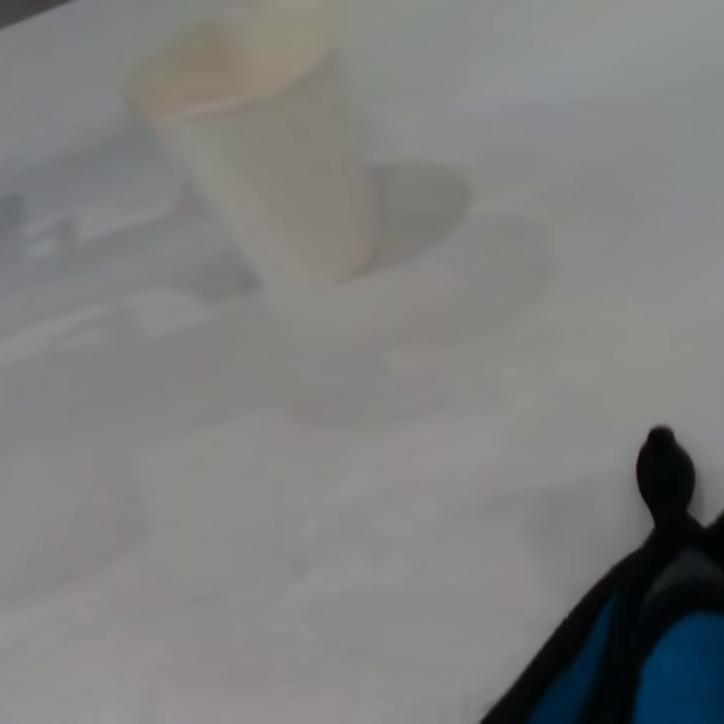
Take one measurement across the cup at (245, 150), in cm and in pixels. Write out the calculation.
True size ≈ 5.9 cm
Opposite edges: (184, 166), (356, 124)
Apparent size = √((356 - 184)² + (166 - 124)²) = 177 px
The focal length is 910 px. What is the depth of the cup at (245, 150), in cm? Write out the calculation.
Distance = focal length · true size / apparent size = 910 · 5.9 / 177 = 30.3 cm
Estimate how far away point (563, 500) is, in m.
0.269
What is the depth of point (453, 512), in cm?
27.3
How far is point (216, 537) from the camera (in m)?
0.281
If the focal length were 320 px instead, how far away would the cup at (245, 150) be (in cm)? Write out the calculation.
Distance = focal length · true size / apparent size = 320 · 5.9 / 177 = 10.7 cm
